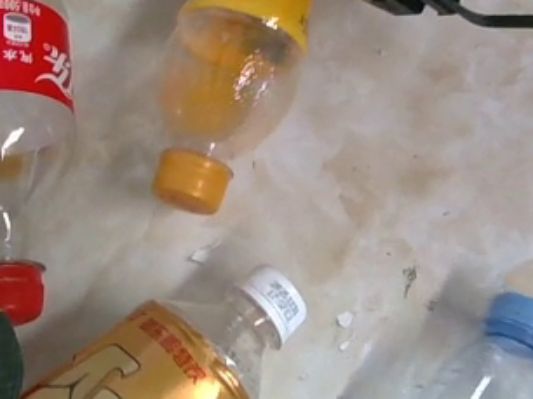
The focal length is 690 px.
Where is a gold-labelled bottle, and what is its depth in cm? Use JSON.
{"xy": [237, 40], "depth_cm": 29.5}
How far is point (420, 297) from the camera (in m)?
0.330
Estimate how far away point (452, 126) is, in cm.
38.2
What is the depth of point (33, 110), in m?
0.271
